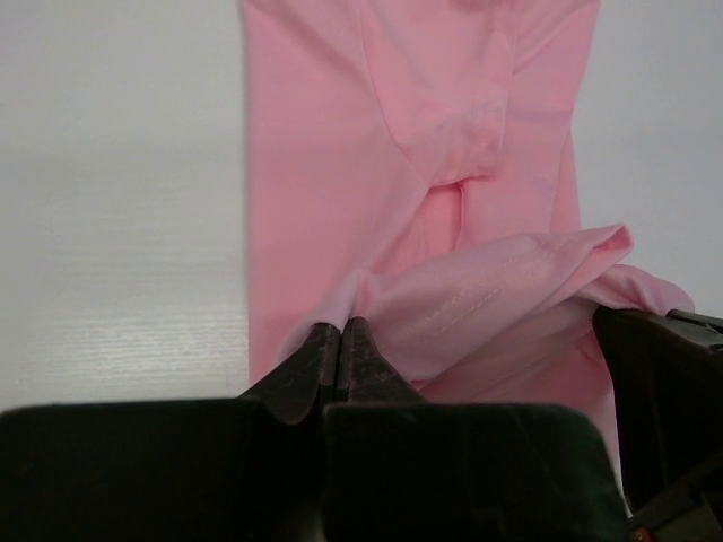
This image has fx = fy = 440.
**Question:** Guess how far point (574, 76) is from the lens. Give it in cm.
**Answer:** 31.4 cm or so.

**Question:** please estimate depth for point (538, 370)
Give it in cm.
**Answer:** Roughly 19.6 cm from the viewpoint.

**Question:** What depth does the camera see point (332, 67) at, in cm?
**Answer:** Roughly 28.2 cm.

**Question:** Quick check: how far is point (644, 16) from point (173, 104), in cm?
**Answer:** About 35.3 cm, straight-line.

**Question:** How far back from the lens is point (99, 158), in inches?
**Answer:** Looks like 9.7 in.

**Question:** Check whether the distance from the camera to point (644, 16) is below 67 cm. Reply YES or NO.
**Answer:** YES

